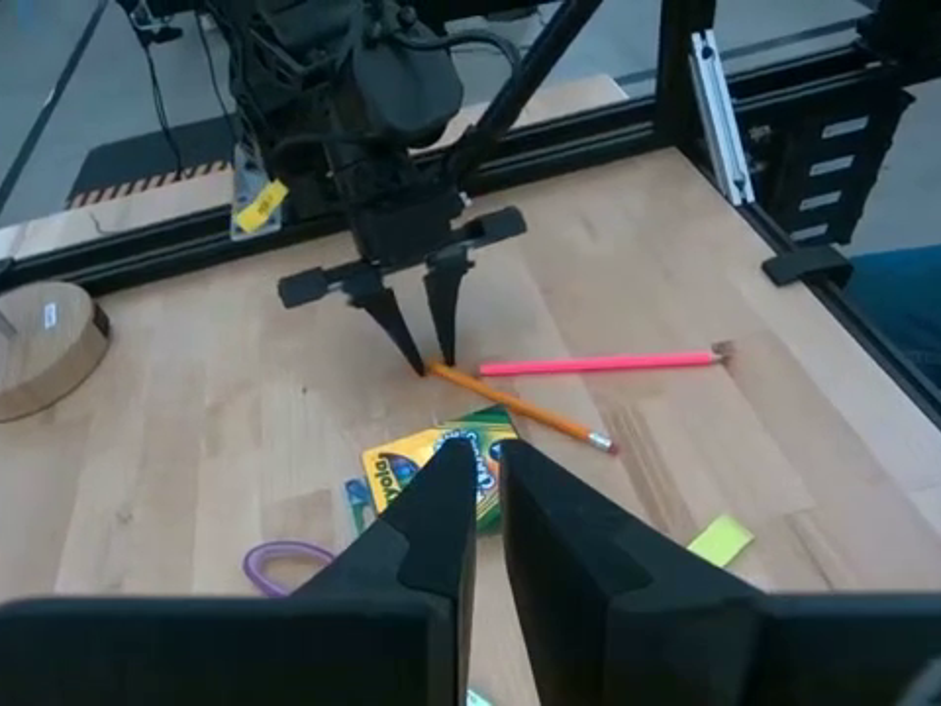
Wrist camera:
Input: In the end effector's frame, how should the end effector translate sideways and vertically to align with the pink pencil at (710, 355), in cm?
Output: 18.3 cm right / 9.3 cm down.
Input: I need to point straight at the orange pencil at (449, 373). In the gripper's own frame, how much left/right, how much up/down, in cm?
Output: 0.3 cm right / 11.5 cm down.
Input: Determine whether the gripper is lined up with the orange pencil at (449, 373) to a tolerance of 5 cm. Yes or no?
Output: No.
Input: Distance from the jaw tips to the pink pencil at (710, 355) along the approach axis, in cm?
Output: Approx. 31.8 cm.
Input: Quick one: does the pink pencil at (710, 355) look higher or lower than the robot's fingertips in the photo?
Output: Higher.
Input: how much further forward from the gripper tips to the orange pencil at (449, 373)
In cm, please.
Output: Approx. 34.0 cm.
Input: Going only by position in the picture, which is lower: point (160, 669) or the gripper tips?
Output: Point (160, 669).
